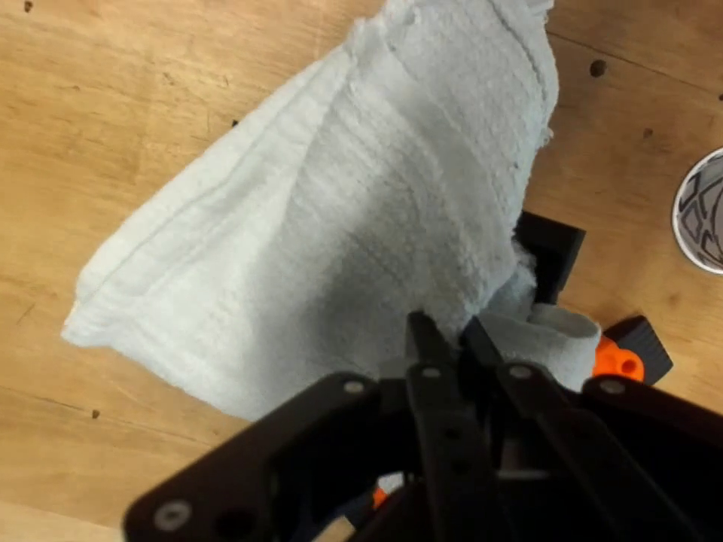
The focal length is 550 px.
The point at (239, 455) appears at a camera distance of 9.6 cm.
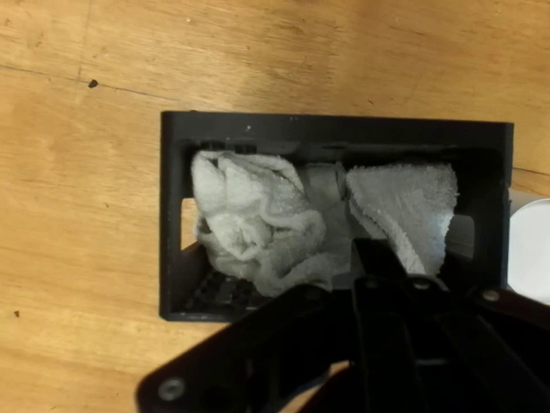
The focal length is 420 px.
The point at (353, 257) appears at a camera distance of 16.0 cm.
